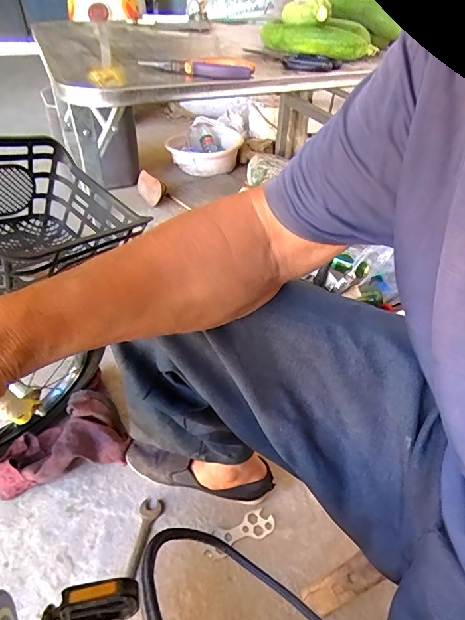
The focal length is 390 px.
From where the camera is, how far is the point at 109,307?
24.2cm

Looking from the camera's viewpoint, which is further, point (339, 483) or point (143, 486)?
point (143, 486)

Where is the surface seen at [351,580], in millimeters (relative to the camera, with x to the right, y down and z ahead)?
(147, 334, 476)

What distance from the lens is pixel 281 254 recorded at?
0.314m

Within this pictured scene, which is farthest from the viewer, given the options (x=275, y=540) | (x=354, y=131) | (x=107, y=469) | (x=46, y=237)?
(x=107, y=469)

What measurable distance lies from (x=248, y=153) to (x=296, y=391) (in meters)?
1.600

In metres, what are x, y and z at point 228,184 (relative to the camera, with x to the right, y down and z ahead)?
(-0.018, -0.529, 1.628)

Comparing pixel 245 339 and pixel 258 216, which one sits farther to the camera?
pixel 245 339

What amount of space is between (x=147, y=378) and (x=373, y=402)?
8.44 inches

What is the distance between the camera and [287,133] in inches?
58.21

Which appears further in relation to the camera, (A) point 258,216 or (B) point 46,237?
(B) point 46,237

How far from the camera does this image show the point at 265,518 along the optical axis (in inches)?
25.51

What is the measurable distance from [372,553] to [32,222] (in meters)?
0.555

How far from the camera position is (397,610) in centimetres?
28.8

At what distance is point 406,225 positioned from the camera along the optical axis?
0.848 ft

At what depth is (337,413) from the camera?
0.352 m

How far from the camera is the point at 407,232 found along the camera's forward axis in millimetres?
262

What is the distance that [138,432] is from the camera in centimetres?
56.3

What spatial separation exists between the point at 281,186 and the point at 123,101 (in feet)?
1.245

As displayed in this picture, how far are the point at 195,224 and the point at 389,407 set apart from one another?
228mm

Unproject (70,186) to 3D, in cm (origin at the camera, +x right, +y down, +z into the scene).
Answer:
(-21.2, -16.2, 50.6)

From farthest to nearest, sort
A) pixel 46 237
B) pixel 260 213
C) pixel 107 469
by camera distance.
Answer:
pixel 107 469
pixel 46 237
pixel 260 213

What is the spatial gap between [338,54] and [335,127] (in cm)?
57.8
